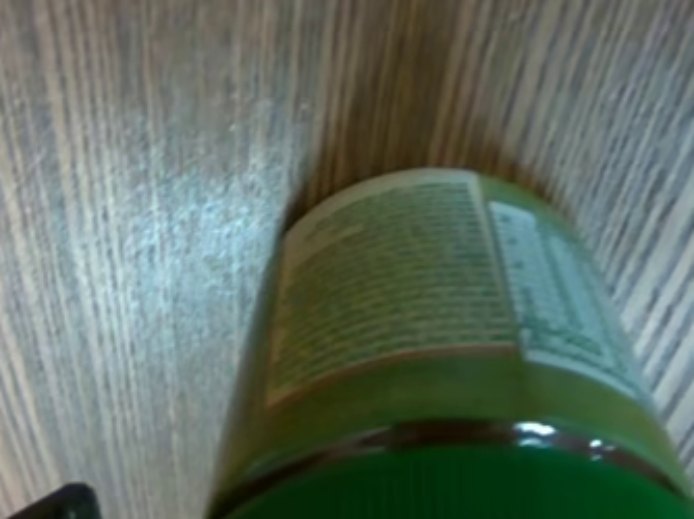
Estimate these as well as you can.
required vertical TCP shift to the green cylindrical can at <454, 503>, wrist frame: 1 inch up.
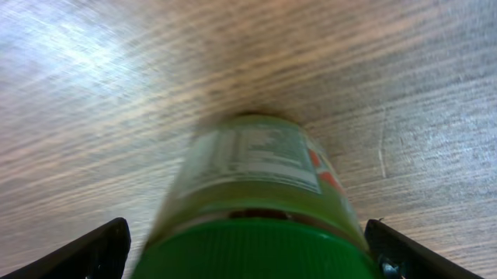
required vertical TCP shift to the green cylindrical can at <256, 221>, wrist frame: 1 inch up.
